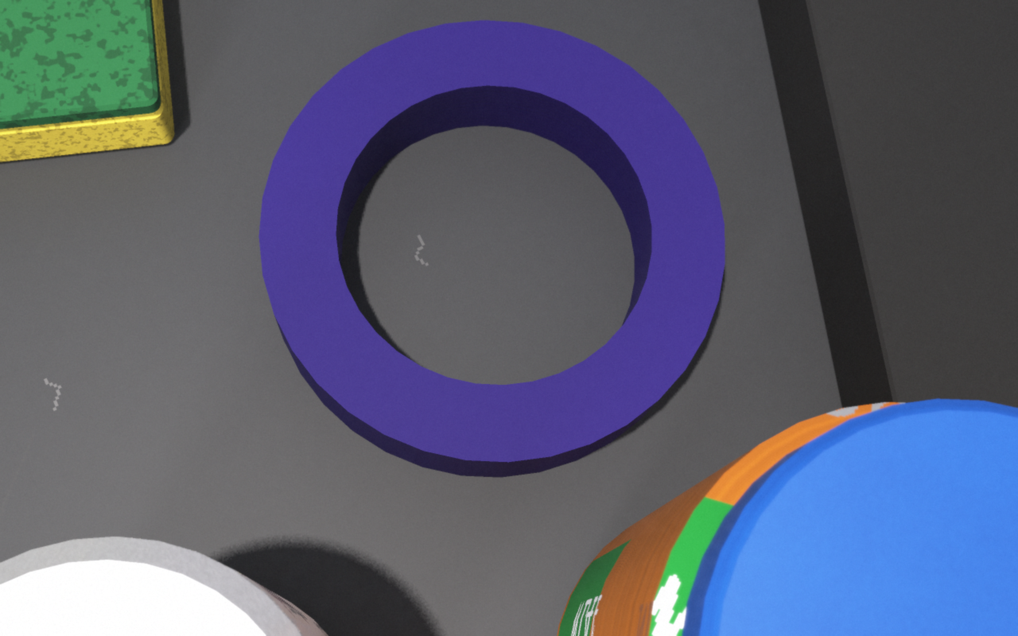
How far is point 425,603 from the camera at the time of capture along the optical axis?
30.0 centimetres

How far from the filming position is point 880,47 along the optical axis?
0.312m

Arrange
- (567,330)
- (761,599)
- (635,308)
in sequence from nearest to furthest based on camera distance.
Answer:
(761,599)
(635,308)
(567,330)

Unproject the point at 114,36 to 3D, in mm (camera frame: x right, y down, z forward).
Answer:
(-96, -69, 305)

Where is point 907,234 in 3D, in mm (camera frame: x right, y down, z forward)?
(95, -20, 299)

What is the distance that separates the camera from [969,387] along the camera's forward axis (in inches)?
11.41

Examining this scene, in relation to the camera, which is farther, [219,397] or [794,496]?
[219,397]

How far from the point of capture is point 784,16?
1.085 ft

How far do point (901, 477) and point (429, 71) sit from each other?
180 mm

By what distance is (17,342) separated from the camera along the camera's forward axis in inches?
12.15

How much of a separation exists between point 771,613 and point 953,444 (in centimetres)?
3.5

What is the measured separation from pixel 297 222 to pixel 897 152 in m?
0.146

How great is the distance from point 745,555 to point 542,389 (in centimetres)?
13.0

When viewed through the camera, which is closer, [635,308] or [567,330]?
[635,308]

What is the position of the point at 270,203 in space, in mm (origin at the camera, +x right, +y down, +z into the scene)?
(-57, -27, 298)

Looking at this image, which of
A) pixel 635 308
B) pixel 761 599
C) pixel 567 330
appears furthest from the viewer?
pixel 567 330

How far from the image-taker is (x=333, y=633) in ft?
0.971

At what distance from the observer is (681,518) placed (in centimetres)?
19.3

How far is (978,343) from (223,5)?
8.35 inches

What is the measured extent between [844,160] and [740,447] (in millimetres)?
75

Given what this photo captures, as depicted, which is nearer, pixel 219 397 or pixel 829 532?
pixel 829 532

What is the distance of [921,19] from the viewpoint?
31.5 centimetres

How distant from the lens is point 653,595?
18.3cm
